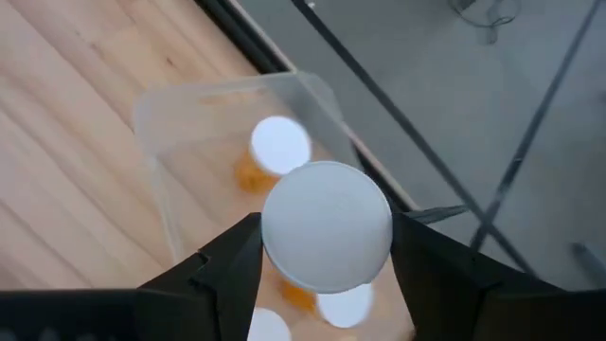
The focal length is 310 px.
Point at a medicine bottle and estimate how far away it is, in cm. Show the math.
Location: (326, 225)
Edge pixels: (327, 161), (327, 293)
Apparent size = 293 - 161 = 132 px
Actual size ≈ 4.4 cm
Distance from the camera = focal length · actual size / apparent size = 310 · 4.4 / 132 = 10.3 cm
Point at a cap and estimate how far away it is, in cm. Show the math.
Location: (380, 236)
Edge pixels: (327, 161), (327, 293)
Apparent size = 293 - 161 = 132 px
Actual size ≈ 4.4 cm
Distance from the camera = focal length · actual size / apparent size = 310 · 4.4 / 132 = 10.3 cm
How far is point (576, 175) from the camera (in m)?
2.181
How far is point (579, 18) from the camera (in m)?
2.858
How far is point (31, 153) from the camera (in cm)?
21.8
